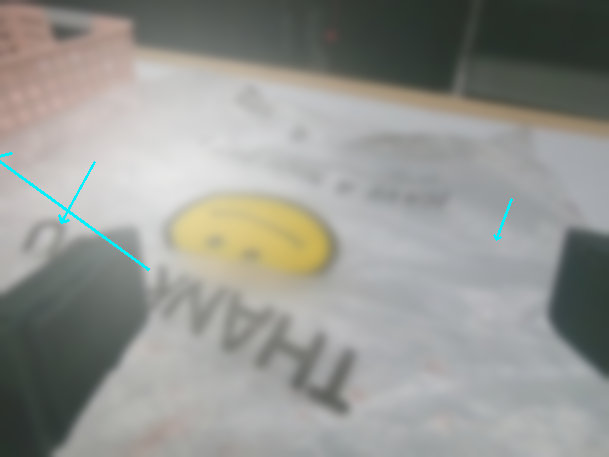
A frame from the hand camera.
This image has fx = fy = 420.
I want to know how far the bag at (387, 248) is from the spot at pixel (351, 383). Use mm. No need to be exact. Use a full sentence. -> The distance separating the bag at (387, 248) and the spot at pixel (351, 383) is roughly 95 millimeters.
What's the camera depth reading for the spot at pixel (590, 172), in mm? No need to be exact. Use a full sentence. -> Seen from the camera, the spot at pixel (590, 172) lies at a depth of 322 millimeters.
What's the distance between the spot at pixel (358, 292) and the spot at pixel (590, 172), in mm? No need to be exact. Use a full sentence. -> A string stretched from the spot at pixel (358, 292) to the spot at pixel (590, 172) would measure 233 millimeters.
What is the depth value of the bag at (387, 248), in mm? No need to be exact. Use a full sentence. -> From the lens, the bag at (387, 248) is about 255 millimeters away.
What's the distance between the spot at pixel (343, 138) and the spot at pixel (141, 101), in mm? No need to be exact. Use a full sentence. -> From the spot at pixel (343, 138) to the spot at pixel (141, 101) it is 191 millimeters.
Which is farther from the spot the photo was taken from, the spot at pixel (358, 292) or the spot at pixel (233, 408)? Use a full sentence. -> Between the spot at pixel (233, 408) and the spot at pixel (358, 292), the one that lies farther from the camera is the spot at pixel (358, 292).
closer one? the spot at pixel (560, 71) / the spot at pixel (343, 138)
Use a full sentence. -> From the camera's viewpoint, the closer of the spot at pixel (560, 71) and the spot at pixel (343, 138) is the spot at pixel (343, 138).
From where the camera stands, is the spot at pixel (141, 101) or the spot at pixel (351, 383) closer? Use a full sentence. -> When the spot at pixel (141, 101) and the spot at pixel (351, 383) are compared by distance to the camera, the closer is the spot at pixel (351, 383).
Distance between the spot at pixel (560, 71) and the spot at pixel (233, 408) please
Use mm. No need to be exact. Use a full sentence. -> In the real scene, the spot at pixel (560, 71) and the spot at pixel (233, 408) are separated by 1627 millimeters, point to point.
